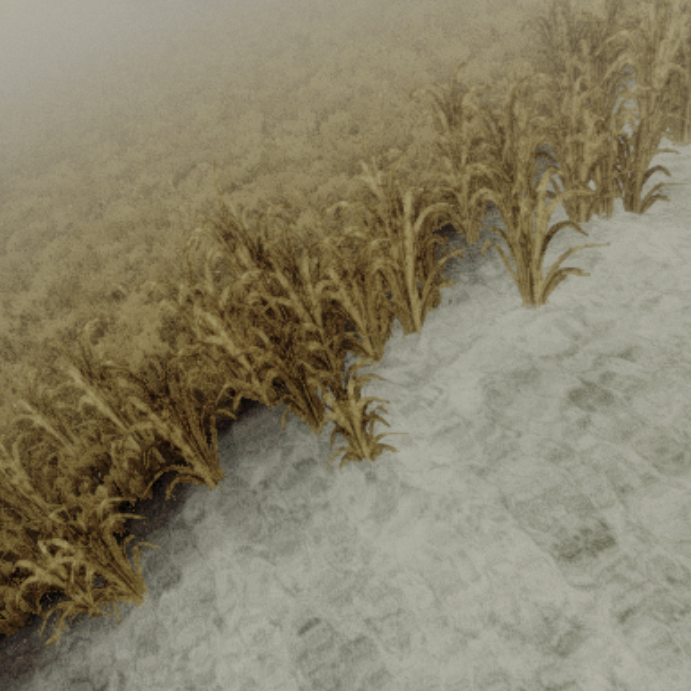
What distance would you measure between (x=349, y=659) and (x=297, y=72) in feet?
43.0

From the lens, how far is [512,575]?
4.36m

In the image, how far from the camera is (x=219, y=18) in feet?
87.2

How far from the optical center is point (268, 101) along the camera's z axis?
12.1 metres

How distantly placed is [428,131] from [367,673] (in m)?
6.75

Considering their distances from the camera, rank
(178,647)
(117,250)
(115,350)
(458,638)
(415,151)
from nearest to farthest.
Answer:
1. (458,638)
2. (178,647)
3. (115,350)
4. (415,151)
5. (117,250)

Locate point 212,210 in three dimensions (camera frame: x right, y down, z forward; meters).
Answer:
(-2.22, -2.26, 9.16)

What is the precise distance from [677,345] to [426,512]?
2.64m

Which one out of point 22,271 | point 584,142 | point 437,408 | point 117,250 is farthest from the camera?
point 22,271

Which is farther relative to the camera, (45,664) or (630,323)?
(630,323)

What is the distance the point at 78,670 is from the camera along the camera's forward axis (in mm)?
4524

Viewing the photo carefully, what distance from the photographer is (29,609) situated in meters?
4.63

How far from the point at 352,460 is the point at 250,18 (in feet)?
77.7

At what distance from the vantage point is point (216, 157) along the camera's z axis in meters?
10.9

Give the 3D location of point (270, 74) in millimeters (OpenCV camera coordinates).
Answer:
(-1977, -7112, 14141)

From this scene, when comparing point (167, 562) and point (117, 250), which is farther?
point (117, 250)

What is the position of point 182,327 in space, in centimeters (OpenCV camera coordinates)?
(-219, -26, 744)

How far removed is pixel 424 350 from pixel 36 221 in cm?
929

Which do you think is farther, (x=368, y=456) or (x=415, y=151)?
(x=415, y=151)

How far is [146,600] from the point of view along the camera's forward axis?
480cm

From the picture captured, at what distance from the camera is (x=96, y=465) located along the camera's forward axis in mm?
5589

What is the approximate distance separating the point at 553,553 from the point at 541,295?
241 cm

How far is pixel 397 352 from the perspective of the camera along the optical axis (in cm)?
606
